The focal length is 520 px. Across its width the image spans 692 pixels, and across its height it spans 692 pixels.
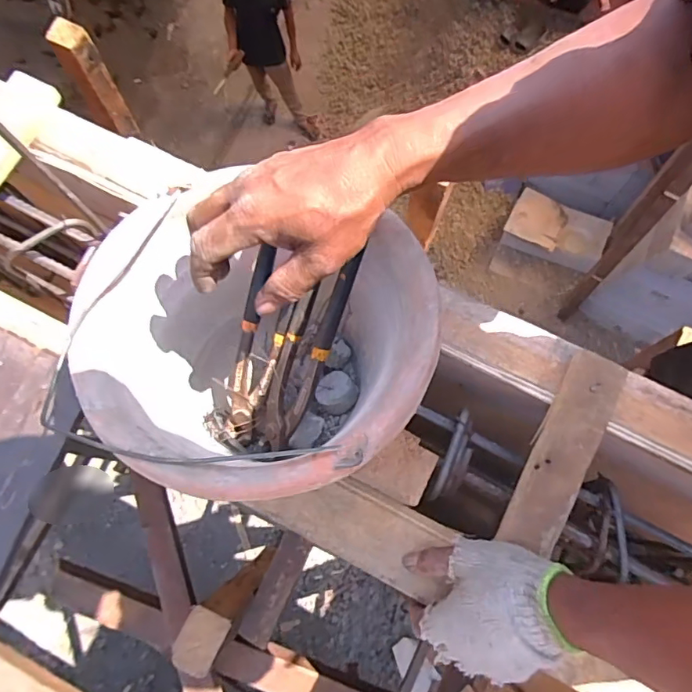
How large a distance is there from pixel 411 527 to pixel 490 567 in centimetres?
8.4

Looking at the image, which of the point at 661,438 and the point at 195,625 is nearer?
the point at 661,438

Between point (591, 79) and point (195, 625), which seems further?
point (195, 625)

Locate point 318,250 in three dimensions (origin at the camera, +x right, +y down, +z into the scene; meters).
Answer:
(-0.016, -0.057, 0.310)

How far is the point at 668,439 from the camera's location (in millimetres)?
486

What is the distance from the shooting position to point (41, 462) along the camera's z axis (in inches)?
18.80

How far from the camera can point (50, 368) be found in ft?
1.593

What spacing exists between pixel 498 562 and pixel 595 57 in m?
0.360

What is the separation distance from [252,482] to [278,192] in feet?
0.569

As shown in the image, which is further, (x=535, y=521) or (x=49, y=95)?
(x=49, y=95)

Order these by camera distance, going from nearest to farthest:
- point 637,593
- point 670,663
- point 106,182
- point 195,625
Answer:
point 670,663 < point 637,593 < point 106,182 < point 195,625

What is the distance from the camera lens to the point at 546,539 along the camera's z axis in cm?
44.7

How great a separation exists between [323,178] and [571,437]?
0.330 meters

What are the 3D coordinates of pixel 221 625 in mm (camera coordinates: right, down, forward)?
(-151, 341, 629)

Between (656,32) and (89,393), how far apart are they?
16.14 inches

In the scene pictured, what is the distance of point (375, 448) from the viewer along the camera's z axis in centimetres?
32.6

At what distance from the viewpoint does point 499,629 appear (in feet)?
1.303

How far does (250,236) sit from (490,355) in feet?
0.960

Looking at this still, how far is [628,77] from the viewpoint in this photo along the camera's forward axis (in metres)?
0.307

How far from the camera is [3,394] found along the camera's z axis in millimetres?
489

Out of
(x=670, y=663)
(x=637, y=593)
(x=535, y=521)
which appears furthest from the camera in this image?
(x=535, y=521)

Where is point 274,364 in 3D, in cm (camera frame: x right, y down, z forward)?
(-6.3, 1.6, 45.2)

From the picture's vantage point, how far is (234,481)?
12.32 inches
